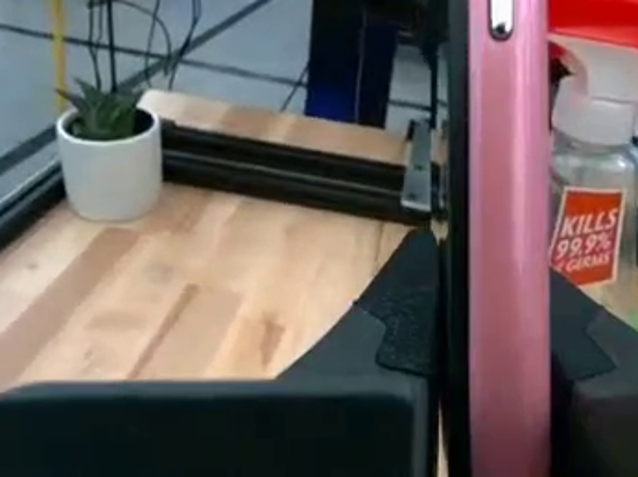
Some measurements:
the small potted plant measured length = 0.104 metres
the small potted plant depth (from camera) = 0.469 metres
